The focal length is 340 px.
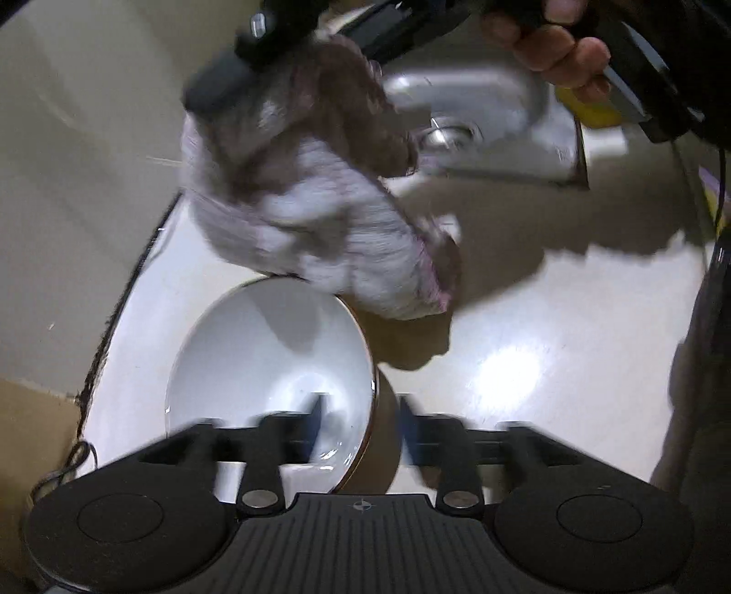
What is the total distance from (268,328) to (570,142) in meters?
0.248

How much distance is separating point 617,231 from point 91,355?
507 mm

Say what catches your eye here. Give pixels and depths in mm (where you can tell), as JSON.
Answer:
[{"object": "bowl", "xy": [269, 361], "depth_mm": 179}, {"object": "pale worktop", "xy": [525, 328], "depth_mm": 167}, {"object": "sink", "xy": [480, 114]}]

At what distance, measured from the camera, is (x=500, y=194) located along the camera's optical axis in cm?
20.4

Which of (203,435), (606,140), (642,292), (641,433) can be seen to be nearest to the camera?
(203,435)

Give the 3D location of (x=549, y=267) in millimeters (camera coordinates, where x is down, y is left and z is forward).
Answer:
(-29, -107, 173)

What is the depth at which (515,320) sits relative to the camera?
17.1 centimetres

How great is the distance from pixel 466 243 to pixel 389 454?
13.0 cm

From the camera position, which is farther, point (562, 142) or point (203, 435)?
point (562, 142)

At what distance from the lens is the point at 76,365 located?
0.291 metres

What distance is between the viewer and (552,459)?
0.072 m

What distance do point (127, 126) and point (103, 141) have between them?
1.42 inches

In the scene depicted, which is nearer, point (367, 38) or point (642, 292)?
point (367, 38)

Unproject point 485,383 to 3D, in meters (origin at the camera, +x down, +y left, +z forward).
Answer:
(0.034, -0.063, 0.164)

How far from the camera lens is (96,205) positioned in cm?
28.3

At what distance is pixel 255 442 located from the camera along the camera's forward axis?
0.084m

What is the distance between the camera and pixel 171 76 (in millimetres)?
306

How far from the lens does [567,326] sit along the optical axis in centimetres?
15.8
